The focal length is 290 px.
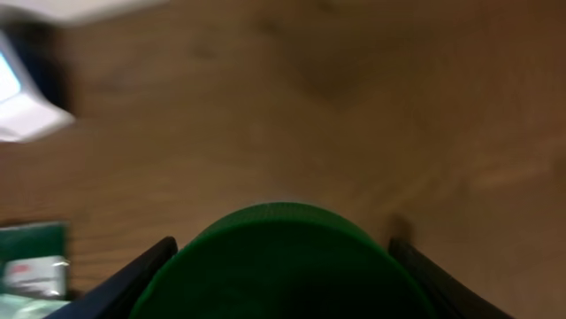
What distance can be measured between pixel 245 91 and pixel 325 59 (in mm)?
110

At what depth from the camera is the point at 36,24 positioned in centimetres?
39.1

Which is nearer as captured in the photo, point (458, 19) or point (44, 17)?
point (458, 19)

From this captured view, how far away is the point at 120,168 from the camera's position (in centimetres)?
37.3

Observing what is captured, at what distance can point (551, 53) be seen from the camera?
1.134 ft

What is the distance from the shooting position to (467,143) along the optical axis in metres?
0.344

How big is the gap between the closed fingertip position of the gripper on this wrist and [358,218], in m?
0.271

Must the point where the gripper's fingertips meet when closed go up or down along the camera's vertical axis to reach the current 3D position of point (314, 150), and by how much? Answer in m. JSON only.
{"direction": "up", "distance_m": 0.045}

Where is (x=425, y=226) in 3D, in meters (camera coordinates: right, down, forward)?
(0.173, 0.081, 0.339)

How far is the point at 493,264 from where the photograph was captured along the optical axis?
33.0 centimetres

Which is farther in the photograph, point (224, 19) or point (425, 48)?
point (224, 19)

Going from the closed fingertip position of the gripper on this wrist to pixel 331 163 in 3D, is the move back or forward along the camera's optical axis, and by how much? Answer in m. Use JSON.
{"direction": "forward", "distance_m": 0.259}

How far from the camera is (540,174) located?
335 mm

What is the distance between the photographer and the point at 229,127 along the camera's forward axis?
1.207 ft

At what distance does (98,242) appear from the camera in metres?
0.367

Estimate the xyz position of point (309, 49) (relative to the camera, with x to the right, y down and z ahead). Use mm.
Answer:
(37, -140, 369)

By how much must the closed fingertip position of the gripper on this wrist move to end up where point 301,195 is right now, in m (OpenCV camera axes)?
(0.026, 0.011, 0.258)

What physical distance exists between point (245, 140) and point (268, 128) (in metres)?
0.033

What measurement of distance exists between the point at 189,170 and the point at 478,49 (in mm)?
393

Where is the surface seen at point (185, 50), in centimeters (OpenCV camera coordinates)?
(-12.7, -14.3, 38.2)

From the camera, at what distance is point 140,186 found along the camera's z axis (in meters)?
0.369

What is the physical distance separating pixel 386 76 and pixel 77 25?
427 mm

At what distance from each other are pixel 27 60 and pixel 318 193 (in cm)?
41.1

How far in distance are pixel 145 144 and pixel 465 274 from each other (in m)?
0.423
